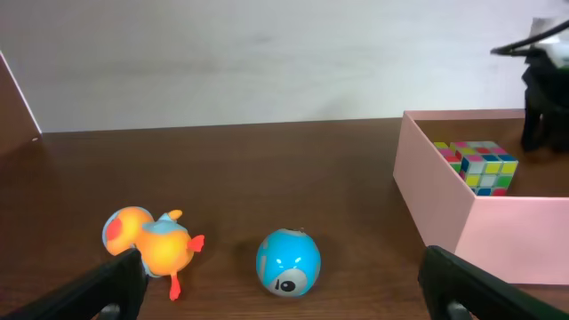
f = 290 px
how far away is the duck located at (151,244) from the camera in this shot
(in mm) The duck located at (151,244) lies at roughly 270 millimeters from the camera.
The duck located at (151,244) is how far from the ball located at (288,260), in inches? The vector from the ball located at (288,260) to the duck located at (151,244) has a length of 5.2 inches.
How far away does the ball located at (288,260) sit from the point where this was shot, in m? Along the camera's viewing axis, the ball located at (288,260) is 0.241 meters out.
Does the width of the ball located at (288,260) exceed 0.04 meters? Yes.
